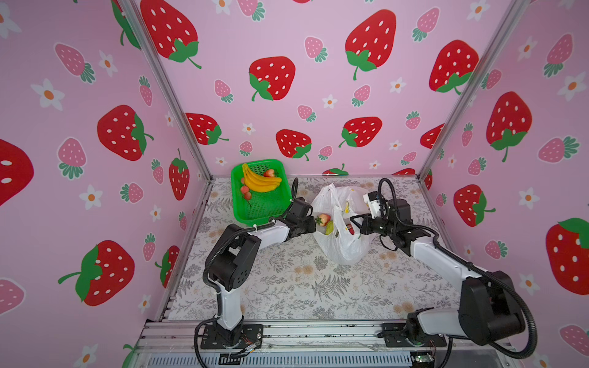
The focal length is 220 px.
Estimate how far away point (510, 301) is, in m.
0.43
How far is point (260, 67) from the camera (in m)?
0.86
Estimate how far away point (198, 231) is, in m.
1.03
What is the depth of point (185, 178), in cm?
105.5
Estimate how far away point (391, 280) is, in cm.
87.8
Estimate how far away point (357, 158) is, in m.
1.19
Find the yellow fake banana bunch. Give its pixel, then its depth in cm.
(256, 182), 116.7 cm
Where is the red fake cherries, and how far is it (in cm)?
(246, 195), 112.1 cm
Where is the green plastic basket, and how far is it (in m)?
(260, 192), 1.146 m
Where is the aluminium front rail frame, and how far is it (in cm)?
(164, 344), 74.3 cm
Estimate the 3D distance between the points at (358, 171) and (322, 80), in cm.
55.1
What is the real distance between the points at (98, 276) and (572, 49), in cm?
136.2
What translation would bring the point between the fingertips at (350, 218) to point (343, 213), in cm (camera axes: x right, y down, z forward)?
-2.2, -1.7, 3.3
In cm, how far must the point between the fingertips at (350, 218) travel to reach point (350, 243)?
9.5
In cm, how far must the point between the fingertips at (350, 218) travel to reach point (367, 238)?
10.1
